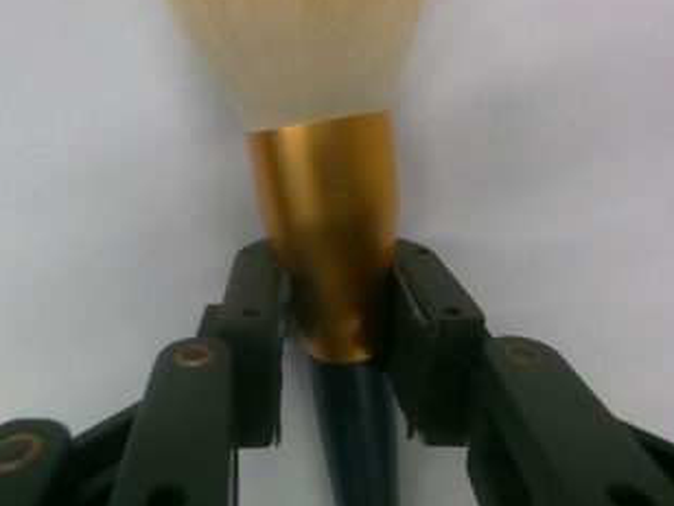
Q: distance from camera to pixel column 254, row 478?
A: It's 11.6 centimeters away.
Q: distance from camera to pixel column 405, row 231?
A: It's 10.7 centimeters away.
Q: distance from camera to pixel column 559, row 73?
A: It's 10.4 centimeters away.
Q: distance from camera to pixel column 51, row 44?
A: It's 9.1 centimeters away.
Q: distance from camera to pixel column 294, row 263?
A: It's 7.9 centimeters away.
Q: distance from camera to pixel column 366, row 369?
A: It's 8.5 centimeters away.
